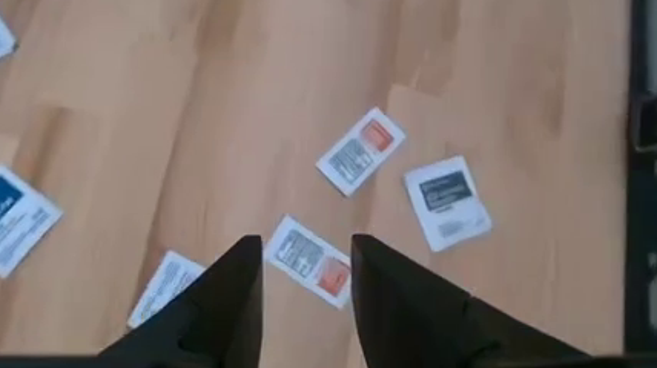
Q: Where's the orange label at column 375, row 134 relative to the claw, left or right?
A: right
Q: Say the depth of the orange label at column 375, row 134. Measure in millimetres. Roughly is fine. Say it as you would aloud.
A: three hundred forty-nine millimetres
